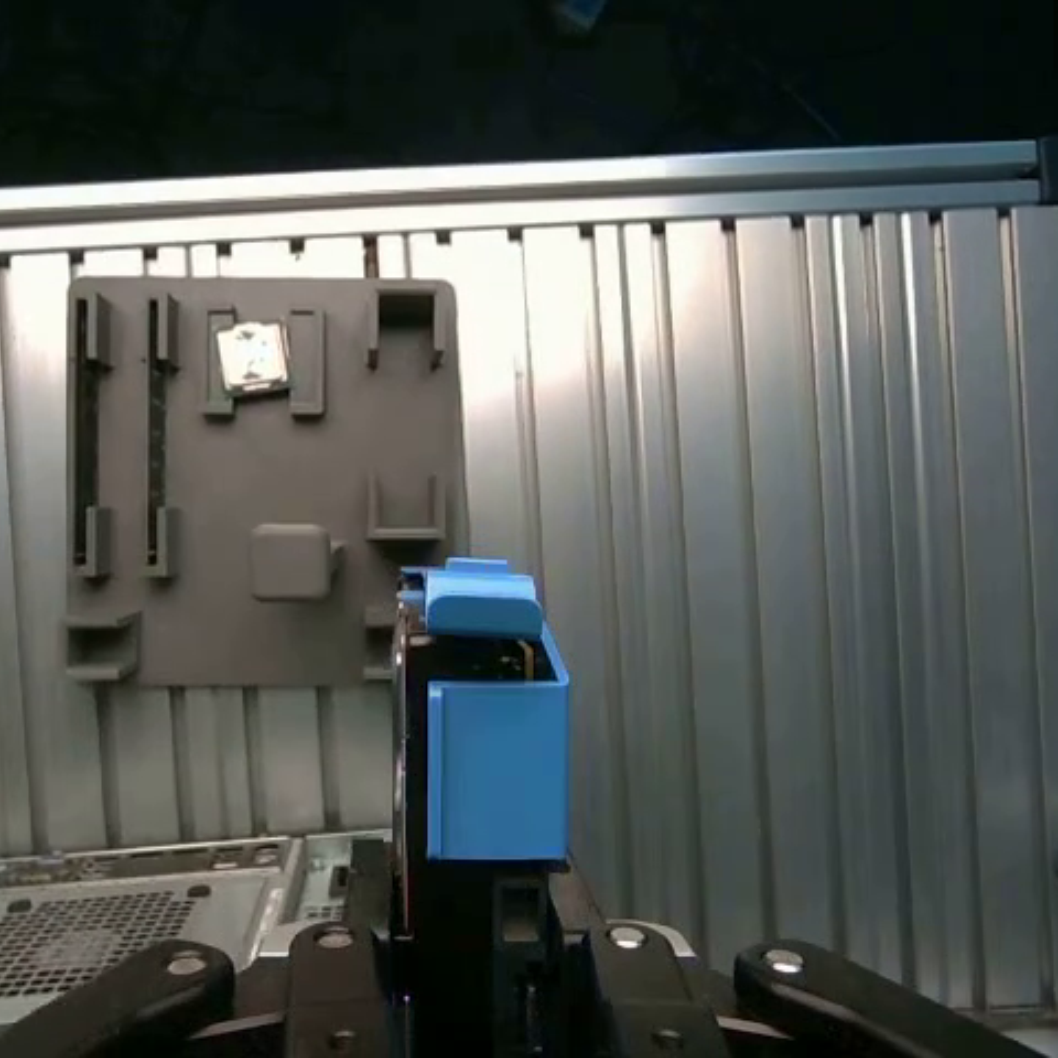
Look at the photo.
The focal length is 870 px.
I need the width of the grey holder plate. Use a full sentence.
The breadth of the grey holder plate is about 20.4 cm.
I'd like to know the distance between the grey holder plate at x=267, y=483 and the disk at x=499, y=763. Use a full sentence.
A string stretched from the grey holder plate to the disk would measure 36.3 cm.
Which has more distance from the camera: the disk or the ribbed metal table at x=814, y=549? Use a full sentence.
Of the pair the ribbed metal table and the disk, the one farther out is the ribbed metal table.
